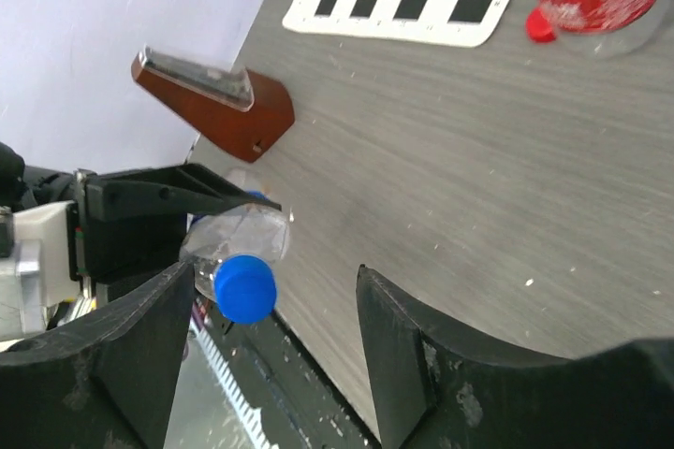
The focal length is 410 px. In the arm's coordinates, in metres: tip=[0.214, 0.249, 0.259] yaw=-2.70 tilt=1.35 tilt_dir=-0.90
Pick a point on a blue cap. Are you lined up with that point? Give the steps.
Blue cap: at (244, 282)
Going straight down, the gripper lands at: (508, 328)
Offset right in the picture: about -0.038 m
Offset up in the picture: about 0.005 m
Picture right, in the arm's axes = (cos(yaw), sin(yaw)) = (cos(-2.70), sin(-2.70)) = (-0.904, -0.427)
Picture up, in the arm's axes = (-sin(yaw), cos(yaw)) = (0.427, -0.904)
Move = offset right * picture right + offset up * picture up = -0.038 * (-0.904, -0.427) + 0.005 * (0.427, -0.904) = (0.036, 0.012) m
Target = tip + move = (0.214, 0.249) + (0.036, 0.012) = (0.250, 0.261) m
Distance to move = sqrt(0.036^2 + 0.012^2) = 0.038 m
Lined up (within 0.02 m)? 0.038 >= 0.02, so no
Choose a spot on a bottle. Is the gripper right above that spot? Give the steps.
Bottle: at (236, 243)
Going straight down, the gripper lands at: (508, 328)
Offset right in the picture: about -0.082 m
Offset up in the picture: about 0.041 m
Picture right, in the arm's axes = (cos(yaw), sin(yaw)) = (cos(-2.70), sin(-2.70)) = (-0.904, -0.427)
Picture up, in the arm's axes = (-sin(yaw), cos(yaw)) = (0.427, -0.904)
Move = offset right * picture right + offset up * picture up = -0.082 * (-0.904, -0.427) + 0.041 * (0.427, -0.904) = (0.092, -0.002) m
Target = tip + move = (0.214, 0.249) + (0.092, -0.002) = (0.306, 0.247) m
Distance to move = sqrt(0.092^2 + (-0.002)^2) = 0.092 m
Lined up (within 0.02 m)? 0.092 >= 0.02, so no
